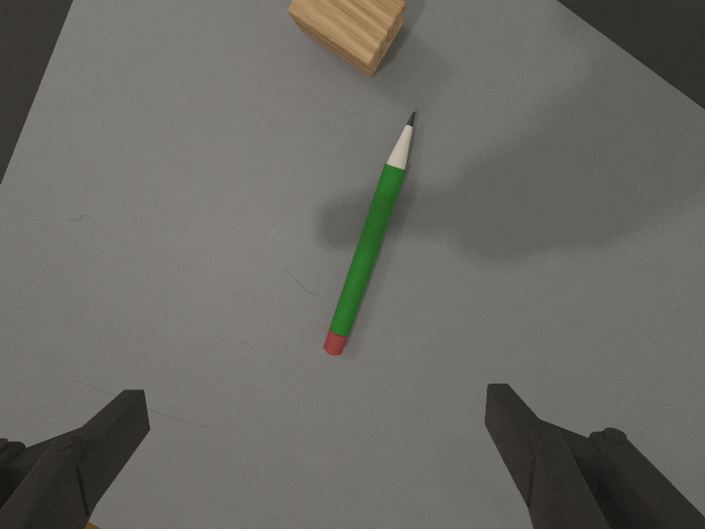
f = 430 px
Operator: What is the depth value of the marker at <369, 243>? Round it. Reply in plain English.
Robot: Depth: 22 centimeters.
Operator: As seen in the photo, which lies farther from the camera: the spot at pixel <174, 139> or the block at <351, 28>? Reply in plain English.
Robot: The spot at pixel <174, 139> is the more distant one.
Operator: I'd like the distance from the camera to the spot at pixel <579, 365>. Round it. Reply in plain English.
Robot: It's 24 centimeters away.
